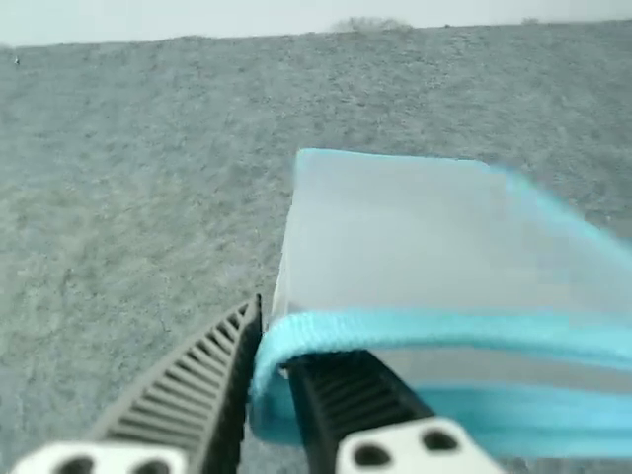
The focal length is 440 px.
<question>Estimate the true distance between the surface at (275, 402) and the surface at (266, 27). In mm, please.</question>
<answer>372</answer>
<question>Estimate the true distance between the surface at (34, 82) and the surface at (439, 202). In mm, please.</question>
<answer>343</answer>
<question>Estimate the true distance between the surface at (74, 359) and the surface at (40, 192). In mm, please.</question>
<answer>129</answer>
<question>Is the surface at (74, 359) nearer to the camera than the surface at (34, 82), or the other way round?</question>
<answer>surface at (74, 359)</answer>
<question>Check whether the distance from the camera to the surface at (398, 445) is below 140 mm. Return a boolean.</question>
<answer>true</answer>
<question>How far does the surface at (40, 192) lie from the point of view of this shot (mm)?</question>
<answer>293</answer>
